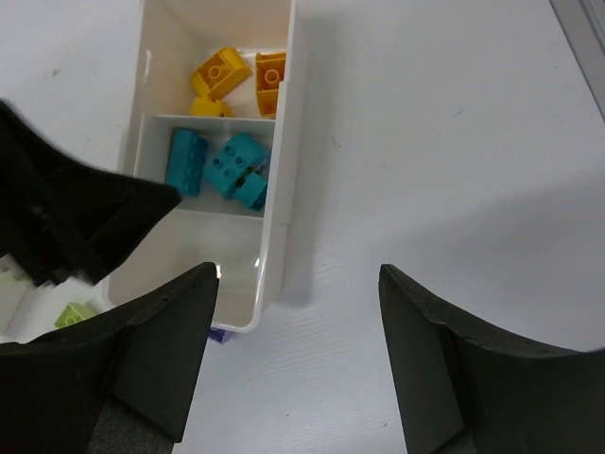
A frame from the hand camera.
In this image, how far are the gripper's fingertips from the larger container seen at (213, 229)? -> about 26.3 centimetres
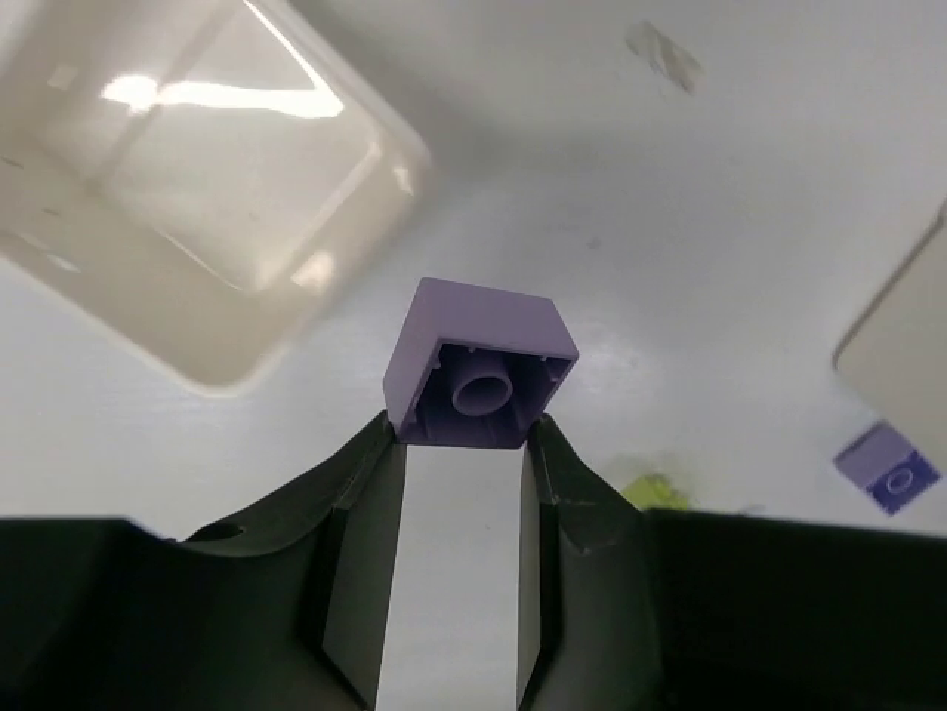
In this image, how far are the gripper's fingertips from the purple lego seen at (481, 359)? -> about 3.0 centimetres
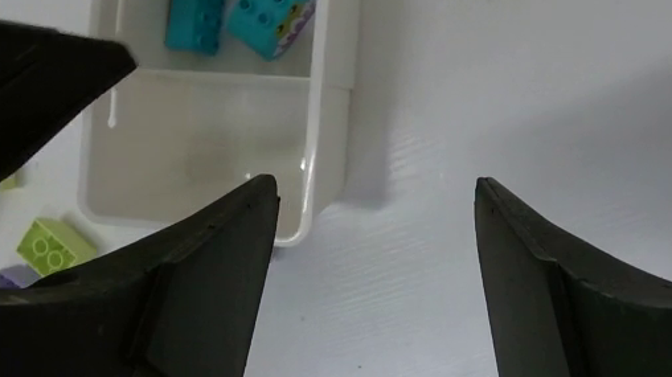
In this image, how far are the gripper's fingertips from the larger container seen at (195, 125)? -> about 27.1 centimetres
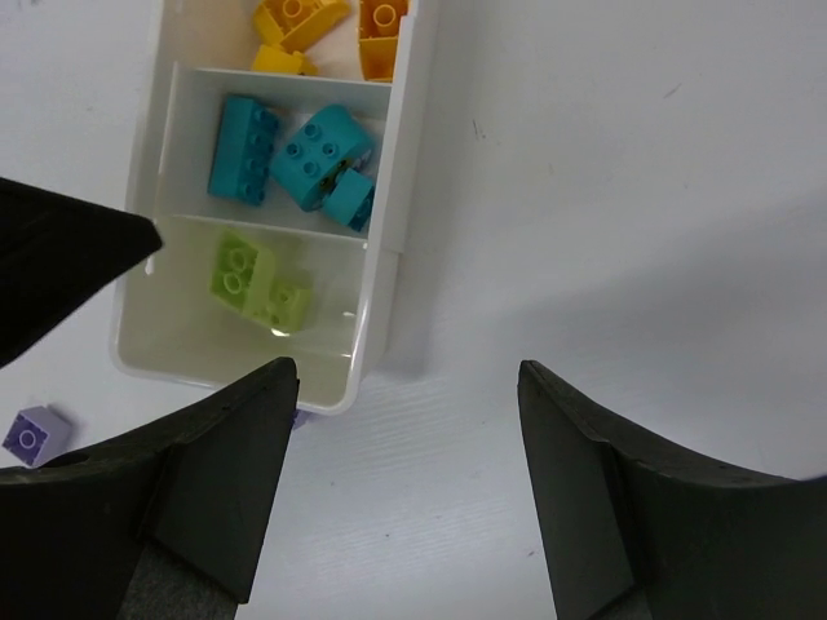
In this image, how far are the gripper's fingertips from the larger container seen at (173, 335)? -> about 21.9 centimetres
